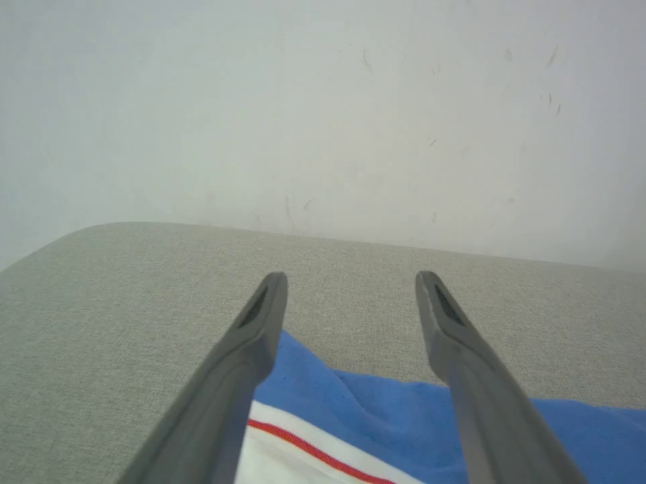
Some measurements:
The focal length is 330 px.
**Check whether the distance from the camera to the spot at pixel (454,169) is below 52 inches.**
Yes

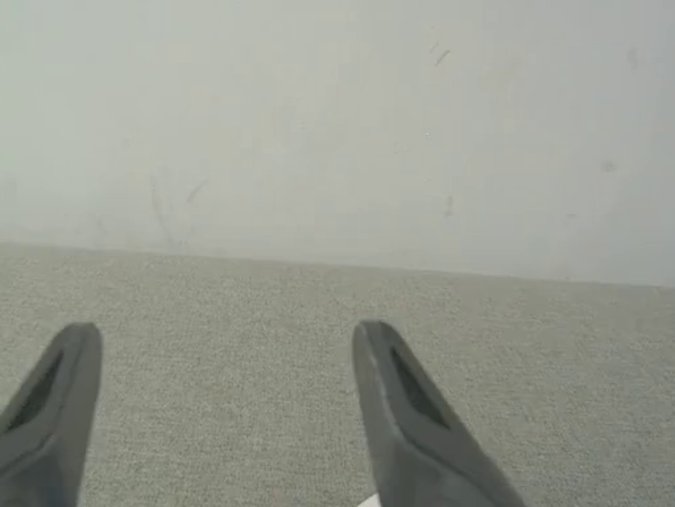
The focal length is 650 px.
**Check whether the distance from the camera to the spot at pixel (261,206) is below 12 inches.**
No

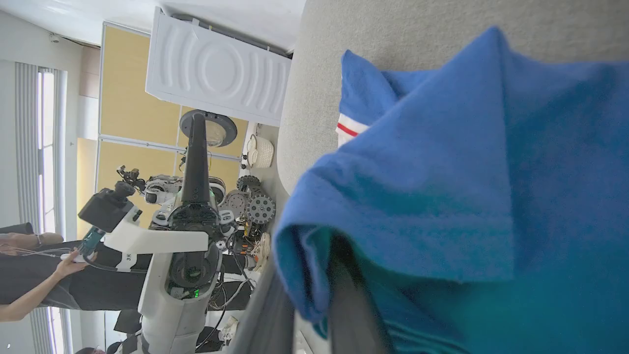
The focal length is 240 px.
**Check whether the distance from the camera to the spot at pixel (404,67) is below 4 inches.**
No

